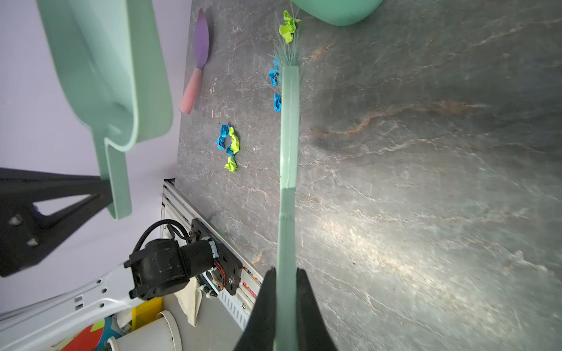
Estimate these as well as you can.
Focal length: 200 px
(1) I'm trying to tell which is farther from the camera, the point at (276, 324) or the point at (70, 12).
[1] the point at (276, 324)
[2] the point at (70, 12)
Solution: [2] the point at (70, 12)
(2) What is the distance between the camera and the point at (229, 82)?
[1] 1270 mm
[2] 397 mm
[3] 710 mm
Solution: [2] 397 mm
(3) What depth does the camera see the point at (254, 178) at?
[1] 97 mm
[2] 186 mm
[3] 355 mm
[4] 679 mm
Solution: [3] 355 mm
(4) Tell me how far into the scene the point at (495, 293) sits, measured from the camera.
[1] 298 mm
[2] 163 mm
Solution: [2] 163 mm
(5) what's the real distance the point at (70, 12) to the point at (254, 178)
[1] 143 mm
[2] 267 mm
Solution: [2] 267 mm
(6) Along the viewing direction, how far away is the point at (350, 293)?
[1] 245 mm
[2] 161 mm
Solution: [1] 245 mm
